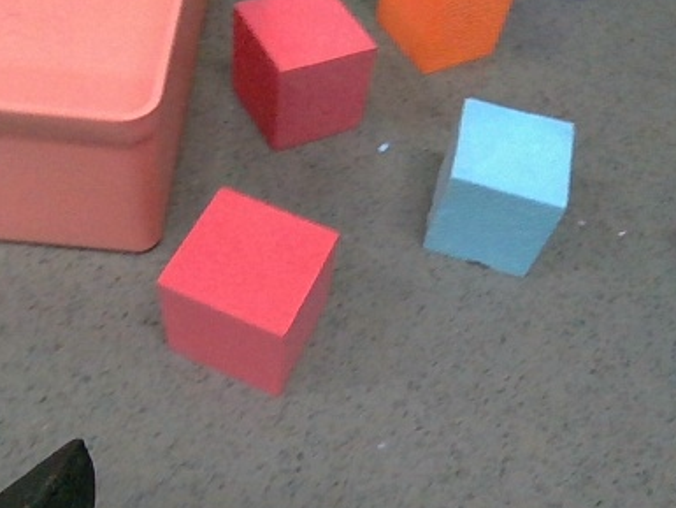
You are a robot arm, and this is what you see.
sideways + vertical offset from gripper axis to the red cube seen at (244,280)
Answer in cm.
left: 4.0, down: 5.7
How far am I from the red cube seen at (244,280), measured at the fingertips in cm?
20.0
